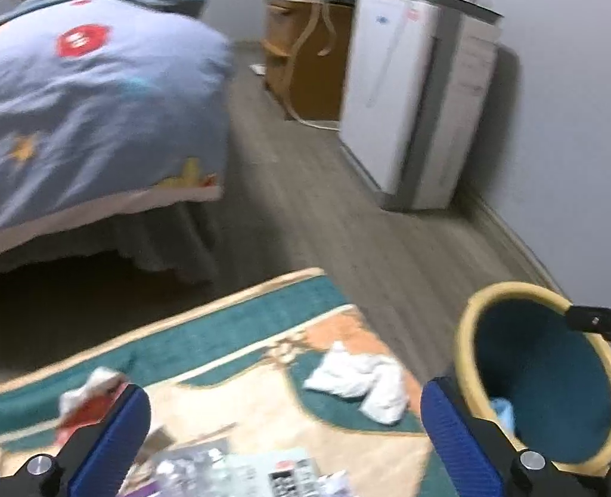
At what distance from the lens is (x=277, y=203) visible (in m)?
0.951

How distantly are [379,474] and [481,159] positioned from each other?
931mm

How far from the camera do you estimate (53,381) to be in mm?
272

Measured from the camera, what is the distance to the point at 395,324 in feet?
2.256

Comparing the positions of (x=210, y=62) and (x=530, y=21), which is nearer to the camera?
(x=210, y=62)

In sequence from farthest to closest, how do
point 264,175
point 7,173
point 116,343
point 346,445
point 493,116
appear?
point 264,175, point 493,116, point 7,173, point 116,343, point 346,445

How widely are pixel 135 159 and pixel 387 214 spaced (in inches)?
28.23

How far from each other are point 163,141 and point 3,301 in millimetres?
579

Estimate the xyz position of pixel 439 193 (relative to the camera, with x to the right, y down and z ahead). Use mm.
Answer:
(382, -163, 993)

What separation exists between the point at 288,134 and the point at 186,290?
2.683ft

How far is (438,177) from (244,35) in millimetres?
2385

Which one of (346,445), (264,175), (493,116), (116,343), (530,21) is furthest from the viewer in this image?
(264,175)

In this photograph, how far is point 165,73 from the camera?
37.8cm

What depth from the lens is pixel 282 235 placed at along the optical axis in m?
0.853

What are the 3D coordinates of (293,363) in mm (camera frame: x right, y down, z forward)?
(-11, 109, 336)

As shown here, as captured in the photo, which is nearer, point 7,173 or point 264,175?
point 7,173

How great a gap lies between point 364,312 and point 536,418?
38.1cm

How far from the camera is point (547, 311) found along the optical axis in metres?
0.412

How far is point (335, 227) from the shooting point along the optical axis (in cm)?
89.8

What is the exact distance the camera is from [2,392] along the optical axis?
247 millimetres

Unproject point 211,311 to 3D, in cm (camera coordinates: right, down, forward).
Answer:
(-9.8, 6.5, 37.1)

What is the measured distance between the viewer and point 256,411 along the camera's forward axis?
0.295m

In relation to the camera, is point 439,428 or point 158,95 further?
point 158,95
